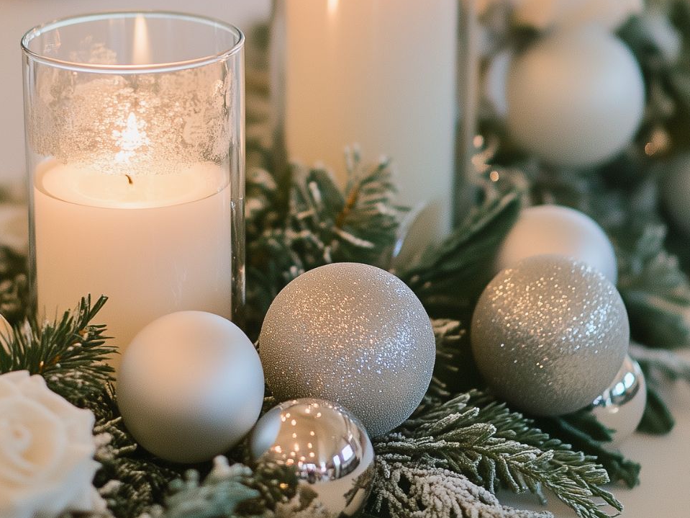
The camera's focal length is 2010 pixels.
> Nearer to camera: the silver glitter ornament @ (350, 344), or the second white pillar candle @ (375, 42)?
Pretty sure it's the silver glitter ornament.
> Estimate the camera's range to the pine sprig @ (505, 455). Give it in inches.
Close to 29.5in.
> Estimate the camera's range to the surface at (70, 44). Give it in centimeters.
About 79.6cm from the camera.
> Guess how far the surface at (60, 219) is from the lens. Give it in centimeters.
Maybe 76.4cm.
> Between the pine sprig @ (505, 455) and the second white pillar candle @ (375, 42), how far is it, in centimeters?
approx 20.5cm
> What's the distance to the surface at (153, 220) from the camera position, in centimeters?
Maybe 76.0cm.
